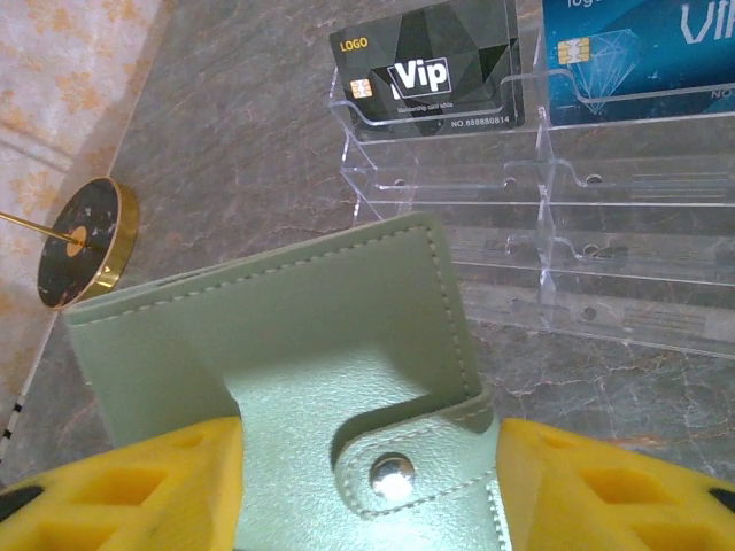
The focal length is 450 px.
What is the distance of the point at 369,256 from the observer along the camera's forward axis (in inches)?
3.46

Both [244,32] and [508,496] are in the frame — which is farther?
[244,32]

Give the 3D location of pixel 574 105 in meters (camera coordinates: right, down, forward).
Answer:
(0.081, -0.067, 0.179)

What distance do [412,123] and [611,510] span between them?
19.4cm

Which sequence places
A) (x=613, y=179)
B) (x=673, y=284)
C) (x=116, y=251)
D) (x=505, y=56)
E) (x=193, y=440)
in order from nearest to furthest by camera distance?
1. (x=193, y=440)
2. (x=505, y=56)
3. (x=673, y=284)
4. (x=613, y=179)
5. (x=116, y=251)

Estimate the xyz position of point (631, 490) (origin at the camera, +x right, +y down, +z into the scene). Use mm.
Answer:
(41, 35, 71)

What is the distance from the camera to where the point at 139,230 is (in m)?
0.462

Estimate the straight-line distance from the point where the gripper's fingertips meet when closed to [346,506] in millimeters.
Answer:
15

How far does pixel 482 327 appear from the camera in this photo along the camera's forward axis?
0.815ft

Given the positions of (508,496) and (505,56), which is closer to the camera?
(508,496)

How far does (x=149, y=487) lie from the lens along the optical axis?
0.231 feet

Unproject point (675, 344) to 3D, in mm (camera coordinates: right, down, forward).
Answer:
(137, 33, 200)

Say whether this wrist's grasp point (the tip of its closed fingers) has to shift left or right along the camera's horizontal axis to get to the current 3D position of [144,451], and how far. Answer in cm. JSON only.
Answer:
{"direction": "left", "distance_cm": 3.9}

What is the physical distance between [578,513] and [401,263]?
5.0 centimetres

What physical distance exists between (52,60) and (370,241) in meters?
0.668

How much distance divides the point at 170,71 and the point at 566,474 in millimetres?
603

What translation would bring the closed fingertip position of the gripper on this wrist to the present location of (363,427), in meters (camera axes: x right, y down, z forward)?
(-0.002, -0.003, -0.002)

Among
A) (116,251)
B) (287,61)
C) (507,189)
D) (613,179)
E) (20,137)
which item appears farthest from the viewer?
(20,137)

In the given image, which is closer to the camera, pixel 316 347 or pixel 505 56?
pixel 316 347

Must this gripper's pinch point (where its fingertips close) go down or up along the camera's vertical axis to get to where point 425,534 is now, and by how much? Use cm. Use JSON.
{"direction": "down", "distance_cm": 2.2}

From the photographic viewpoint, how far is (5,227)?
527mm

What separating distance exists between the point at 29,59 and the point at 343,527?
0.678 meters

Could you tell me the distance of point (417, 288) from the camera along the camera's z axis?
0.293 feet

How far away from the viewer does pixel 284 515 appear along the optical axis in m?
0.092

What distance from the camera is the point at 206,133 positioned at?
1.481 feet

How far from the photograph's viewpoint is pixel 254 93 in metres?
0.429

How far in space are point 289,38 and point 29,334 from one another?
1.563 ft
